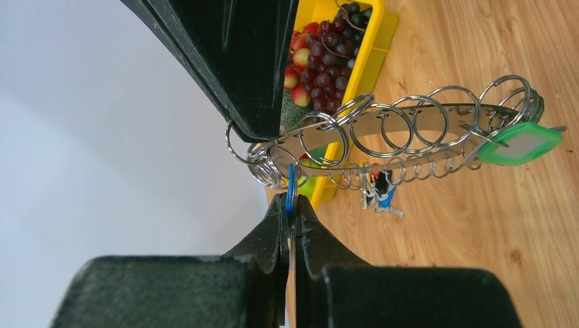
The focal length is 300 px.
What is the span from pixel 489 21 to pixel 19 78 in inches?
33.98

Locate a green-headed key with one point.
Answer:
(522, 144)

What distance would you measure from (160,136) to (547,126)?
755 millimetres

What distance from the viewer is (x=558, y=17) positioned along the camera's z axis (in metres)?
0.29

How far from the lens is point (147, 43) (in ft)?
2.56

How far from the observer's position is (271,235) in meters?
0.09

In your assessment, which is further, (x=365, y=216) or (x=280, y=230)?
(x=365, y=216)

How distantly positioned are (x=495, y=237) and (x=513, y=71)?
191 millimetres

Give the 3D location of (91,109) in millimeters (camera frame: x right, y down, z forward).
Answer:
(-476, -134, 685)

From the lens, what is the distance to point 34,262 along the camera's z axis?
0.59m

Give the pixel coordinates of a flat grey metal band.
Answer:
(311, 140)

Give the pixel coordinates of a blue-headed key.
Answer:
[291, 188]

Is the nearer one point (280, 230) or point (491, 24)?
point (280, 230)

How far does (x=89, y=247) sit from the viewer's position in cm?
63.3

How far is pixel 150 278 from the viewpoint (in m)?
0.03

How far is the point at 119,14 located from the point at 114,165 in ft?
1.31

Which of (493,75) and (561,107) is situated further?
(493,75)

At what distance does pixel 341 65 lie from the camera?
1.489 feet

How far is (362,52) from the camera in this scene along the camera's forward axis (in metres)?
0.42

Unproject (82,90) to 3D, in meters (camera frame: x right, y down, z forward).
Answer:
(-0.496, -0.178, 0.681)
